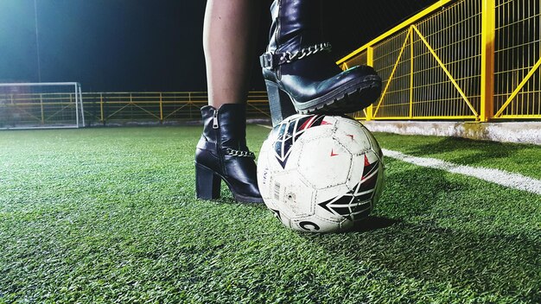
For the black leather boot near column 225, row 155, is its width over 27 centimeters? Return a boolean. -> false
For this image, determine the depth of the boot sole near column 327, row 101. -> About 105.2 centimeters.
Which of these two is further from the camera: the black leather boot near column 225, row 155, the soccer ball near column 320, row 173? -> The black leather boot, it's more distant.
